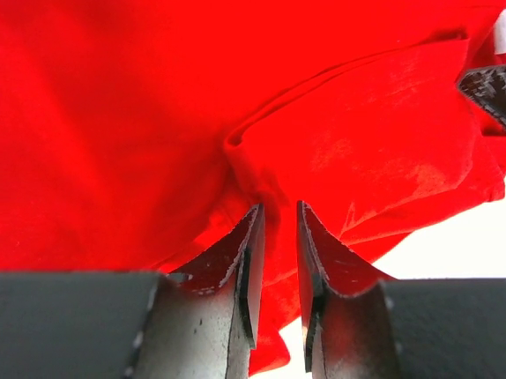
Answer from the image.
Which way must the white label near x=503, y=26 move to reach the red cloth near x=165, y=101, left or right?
left
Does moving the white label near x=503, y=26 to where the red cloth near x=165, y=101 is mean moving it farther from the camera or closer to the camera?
closer
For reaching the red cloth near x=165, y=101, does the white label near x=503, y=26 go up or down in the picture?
down
